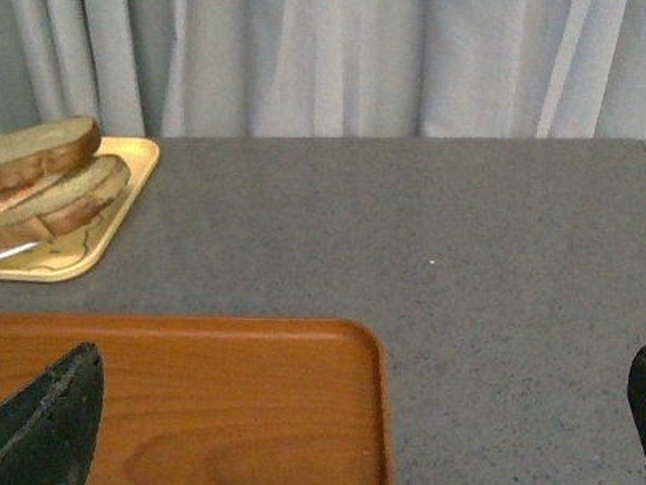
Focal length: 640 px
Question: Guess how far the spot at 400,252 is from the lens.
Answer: The camera is 52.0 cm from the spot at 400,252.

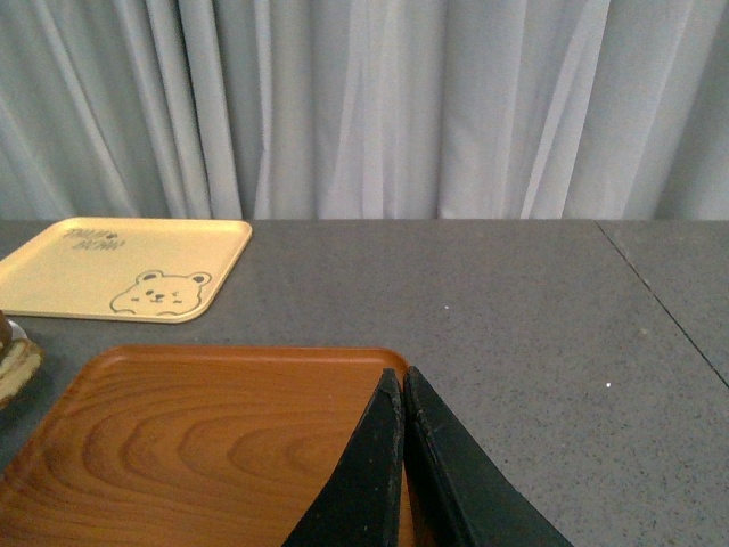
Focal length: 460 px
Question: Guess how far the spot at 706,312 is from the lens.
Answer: The camera is 49.9 cm from the spot at 706,312.

